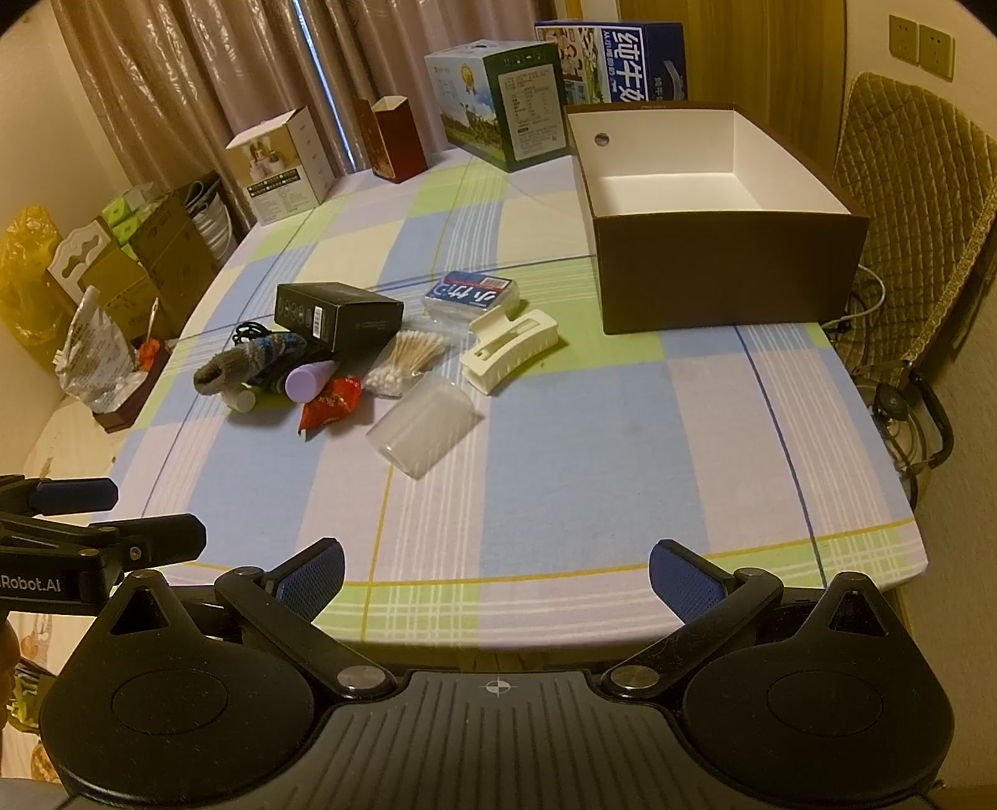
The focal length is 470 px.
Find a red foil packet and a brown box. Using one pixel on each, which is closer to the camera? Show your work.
Red foil packet: at (337, 400), depth ~ 38.2 cm
Brown box: at (711, 226), depth ~ 30.0 cm
Depths: 30.0 < 38.2
Closer to the camera: brown box
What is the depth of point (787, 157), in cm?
37.3
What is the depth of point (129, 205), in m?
1.05
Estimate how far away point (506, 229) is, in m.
0.55
